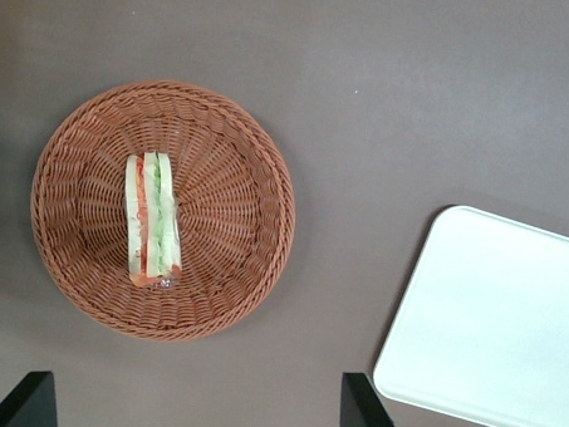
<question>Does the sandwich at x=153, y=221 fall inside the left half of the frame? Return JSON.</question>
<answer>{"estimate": "yes"}</answer>
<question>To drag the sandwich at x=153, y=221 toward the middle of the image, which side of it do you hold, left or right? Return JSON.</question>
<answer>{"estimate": "right"}</answer>
